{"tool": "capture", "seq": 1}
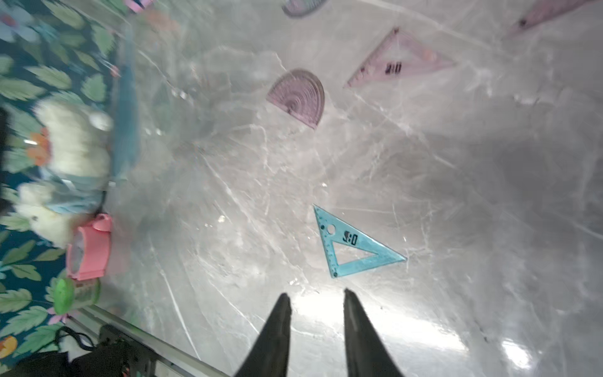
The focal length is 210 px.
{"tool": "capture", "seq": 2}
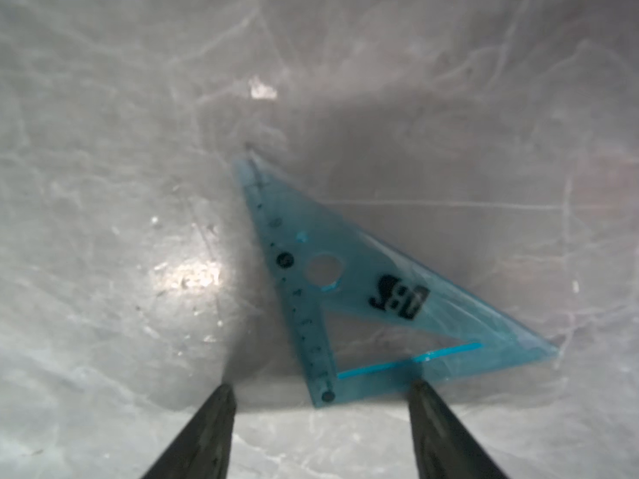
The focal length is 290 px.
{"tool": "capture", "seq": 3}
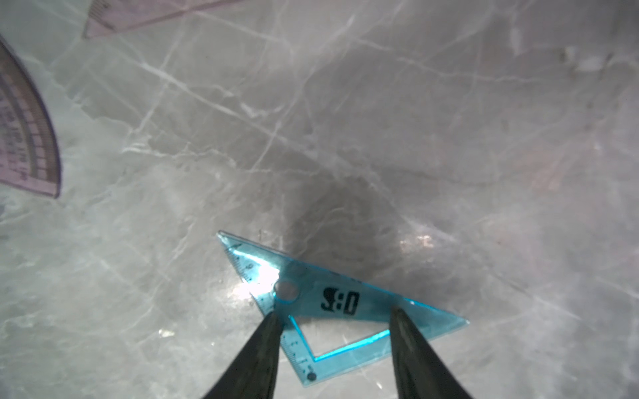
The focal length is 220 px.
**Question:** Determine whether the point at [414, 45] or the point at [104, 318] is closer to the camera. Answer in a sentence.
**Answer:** The point at [414, 45] is nearer.

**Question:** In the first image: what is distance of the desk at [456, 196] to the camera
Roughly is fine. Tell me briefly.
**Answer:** Approximately 19 centimetres.

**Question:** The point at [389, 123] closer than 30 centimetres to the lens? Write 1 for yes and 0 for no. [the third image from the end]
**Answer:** 1

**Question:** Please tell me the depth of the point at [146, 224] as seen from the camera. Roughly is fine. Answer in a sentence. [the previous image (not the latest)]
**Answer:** It's roughly 7 centimetres from the lens.

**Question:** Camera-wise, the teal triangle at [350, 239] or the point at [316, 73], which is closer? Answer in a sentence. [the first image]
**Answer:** The teal triangle at [350, 239] is closest.

